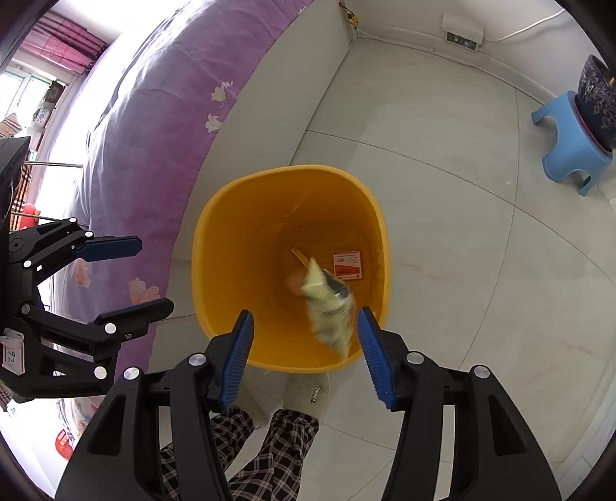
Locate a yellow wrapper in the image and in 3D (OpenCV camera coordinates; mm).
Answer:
[329,308], at (19, 46, 197)

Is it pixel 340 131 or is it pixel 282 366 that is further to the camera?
pixel 340 131

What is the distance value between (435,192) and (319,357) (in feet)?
1.671

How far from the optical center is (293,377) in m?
0.557

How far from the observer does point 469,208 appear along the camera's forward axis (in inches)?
19.80

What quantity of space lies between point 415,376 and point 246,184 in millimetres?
251

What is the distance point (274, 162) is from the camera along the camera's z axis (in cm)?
57.9

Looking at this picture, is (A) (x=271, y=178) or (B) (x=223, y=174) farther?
(B) (x=223, y=174)

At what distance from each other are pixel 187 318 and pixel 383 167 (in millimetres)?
622

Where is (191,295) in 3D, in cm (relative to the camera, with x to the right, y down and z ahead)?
(-25.9, 9.3, 48.1)

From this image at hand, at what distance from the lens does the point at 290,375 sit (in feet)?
1.869

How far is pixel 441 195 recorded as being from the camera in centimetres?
52.9

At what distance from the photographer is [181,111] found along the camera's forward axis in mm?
242

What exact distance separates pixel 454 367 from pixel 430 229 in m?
0.367

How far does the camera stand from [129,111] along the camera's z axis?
199 mm

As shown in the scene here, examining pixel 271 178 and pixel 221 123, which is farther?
pixel 221 123

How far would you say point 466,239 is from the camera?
1.648 feet

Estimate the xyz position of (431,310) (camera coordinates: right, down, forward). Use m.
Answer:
(0.305, 0.140, 0.515)
